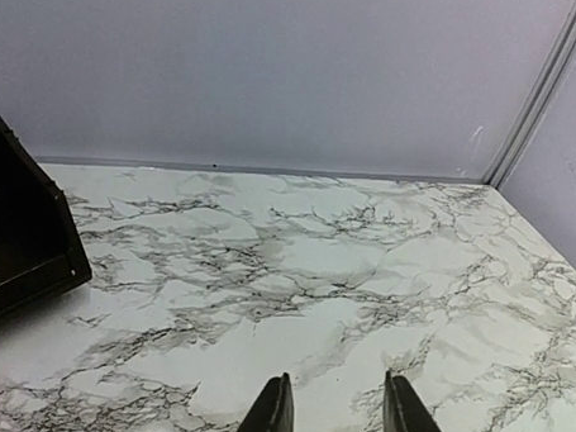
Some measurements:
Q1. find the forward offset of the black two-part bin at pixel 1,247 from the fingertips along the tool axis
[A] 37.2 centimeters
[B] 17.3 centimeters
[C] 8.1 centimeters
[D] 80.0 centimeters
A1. [B] 17.3 centimeters

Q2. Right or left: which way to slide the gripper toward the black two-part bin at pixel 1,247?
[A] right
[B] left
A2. [B] left

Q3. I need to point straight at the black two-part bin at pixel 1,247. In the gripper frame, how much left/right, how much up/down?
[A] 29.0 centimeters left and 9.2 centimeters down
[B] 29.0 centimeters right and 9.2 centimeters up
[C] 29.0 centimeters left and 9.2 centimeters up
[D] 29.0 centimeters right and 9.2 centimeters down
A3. [A] 29.0 centimeters left and 9.2 centimeters down

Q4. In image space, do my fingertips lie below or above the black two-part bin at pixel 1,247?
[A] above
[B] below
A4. [B] below

